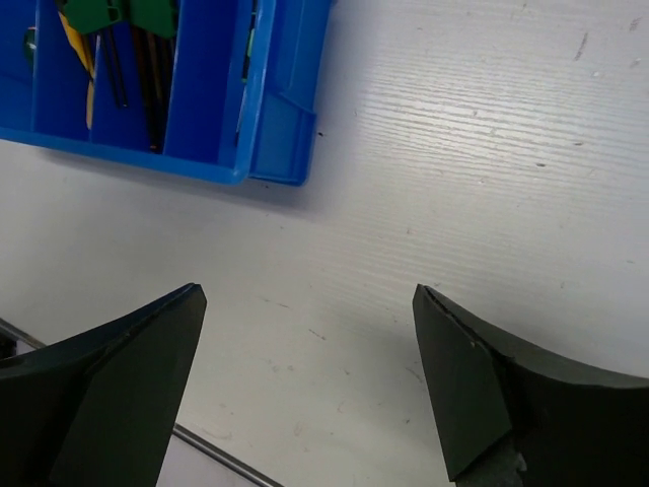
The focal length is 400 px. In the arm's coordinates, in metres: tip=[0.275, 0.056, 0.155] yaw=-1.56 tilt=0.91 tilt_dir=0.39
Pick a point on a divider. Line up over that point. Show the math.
Divider: at (62, 78)
Going straight down, the gripper lands at: (404, 262)
Gap right in the image ~ -0.314 m
Gap up in the image ~ 0.160 m
Image right, in the arm's axes = (cos(yaw), sin(yaw)) = (cos(-1.56), sin(-1.56)) = (0.011, -1.000)
Image up, in the arm's axes = (-sin(yaw), cos(yaw)) = (1.000, 0.011)
Move = gap right * image right + gap up * image up = -0.314 * (0.011, -1.000) + 0.160 * (1.000, 0.011) = (0.157, 0.316) m
Target = tip + move = (0.275, 0.056) + (0.157, 0.316) = (0.432, 0.372) m
Length of the move = sqrt(0.157**2 + 0.316**2) = 0.353 m
Lined up already (within 0.02 m)? 0.353 >= 0.02, so no
